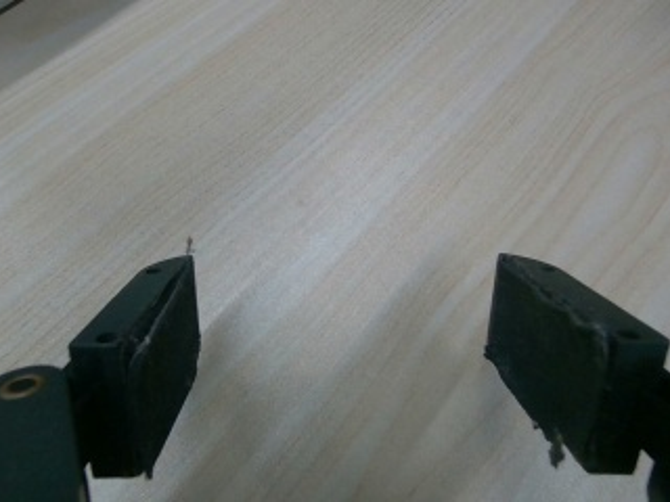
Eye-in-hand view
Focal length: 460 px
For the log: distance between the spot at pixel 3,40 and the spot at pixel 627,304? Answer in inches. ~8.4 in
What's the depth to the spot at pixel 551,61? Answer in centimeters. ~16.2 cm
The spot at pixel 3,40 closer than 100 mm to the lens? no
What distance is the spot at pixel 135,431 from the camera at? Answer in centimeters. ~6.4 cm
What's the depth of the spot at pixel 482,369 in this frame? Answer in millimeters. ~116 mm
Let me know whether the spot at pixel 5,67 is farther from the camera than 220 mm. no
